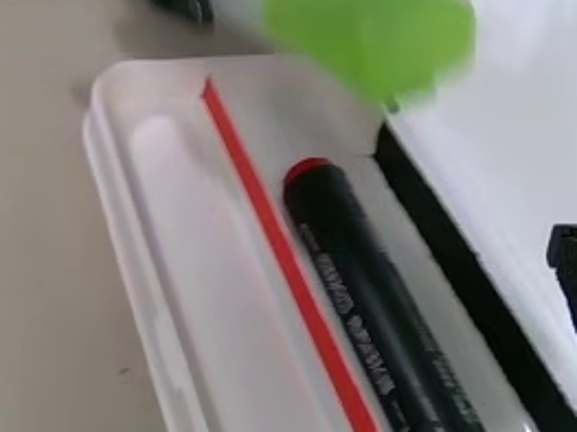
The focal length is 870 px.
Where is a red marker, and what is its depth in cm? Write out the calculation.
Pixel: (424, 402)
Endpoints: (393, 428), (461, 391)
Size in the image = √((461 - 393)² + (428 - 391)²) = 77 px
Physical size ≈ 1.8 cm
Depth = focal length × physical size / size in the image = 870 × 1.8 / 77 = 20.3 cm
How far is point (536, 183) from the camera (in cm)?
23.5
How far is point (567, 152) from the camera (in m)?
0.231
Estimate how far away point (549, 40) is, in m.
0.244
